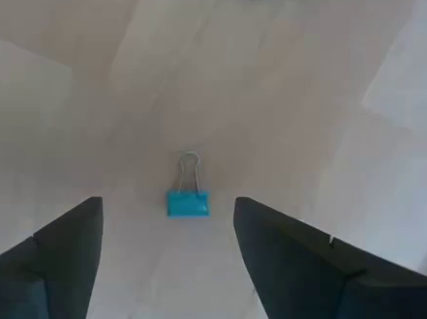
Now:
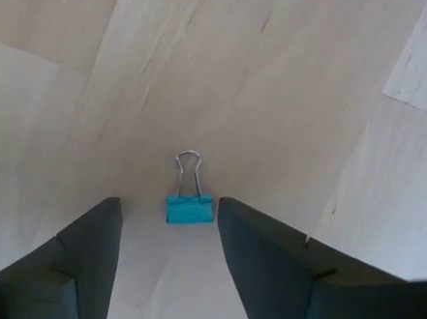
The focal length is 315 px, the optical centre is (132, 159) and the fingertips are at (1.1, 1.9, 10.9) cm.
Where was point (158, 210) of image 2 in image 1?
[160, 204]
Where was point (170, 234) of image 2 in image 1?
[170, 225]
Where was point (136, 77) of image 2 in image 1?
[142, 86]
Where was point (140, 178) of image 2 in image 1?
[143, 175]
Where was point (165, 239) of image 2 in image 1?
[165, 229]
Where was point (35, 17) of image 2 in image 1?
[55, 30]
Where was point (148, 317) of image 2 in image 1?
[144, 298]
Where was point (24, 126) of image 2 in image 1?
[41, 126]
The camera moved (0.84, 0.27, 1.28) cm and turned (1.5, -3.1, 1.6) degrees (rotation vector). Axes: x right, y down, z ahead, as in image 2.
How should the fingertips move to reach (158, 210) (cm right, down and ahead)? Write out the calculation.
In image 1: (160, 204)
Lens distortion: small
Corrected for the turn = (160, 204) rotated by (-1.5, 3.1, -1.6) degrees = (179, 212)
Disparity in x = 179 - 158 = 21 px
Pixels from centre = 179 - 132 = 47 px
Depth = (focal length × move right - pixels from centre × move ahead) / disparity = (315 × 0.84 - 47 × 1.28) / 21 = (264.6 - 60.16) / 21 = 204.44 / 21 = 9.7 cm
Right of the camera = (x - centre x) × depth / focal length = (158 - 132) × 9.7 / 315 = 0.8 cm
Down from the camera = (y - centre y) × depth / focal length = (210 - 159) × 9.7 / 315 = 1.6 cm
From the fingertips = (right, down, depth) - fingertips = (0.8, 1.6, 9.7) - (1.1, 1.9, 10.9) = (-0.3, -0.3, -1.2) cm
Between the fingers? yes
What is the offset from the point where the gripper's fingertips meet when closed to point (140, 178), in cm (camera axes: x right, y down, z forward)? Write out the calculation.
In image 1: (143, 175)
Lens distortion: small
Corrected for the turn = (143, 175) rotated by (-1.5, 3.1, -1.6) degrees = (161, 183)
Disparity in x = 161 - 140 = 21 px
Pixels from centre = 161 - 132 = 29 px
Depth = (focal length × move right - pixels from centre × move ahead) / disparity = (315 × 0.84 - 29 × 1.28) / 21 = (264.6 - 37.12) / 21 = 227.48 / 21 = 10.8 cm
Right of the camera = (x - centre x) × depth / focal length = (140 - 132) × 10.8 / 315 = 0.3 cm
Down from the camera = (y - centre y) × depth / focal length = (178 - 159) × 10.8 / 315 = 0.7 cm
From the fingertips = (right, down, depth) - fingertips = (0.3, 0.7, 10.8) - (1.1, 1.9, 10.9) = (-0.8, -1.2, -0.1) cm
Between the fingers? maybe
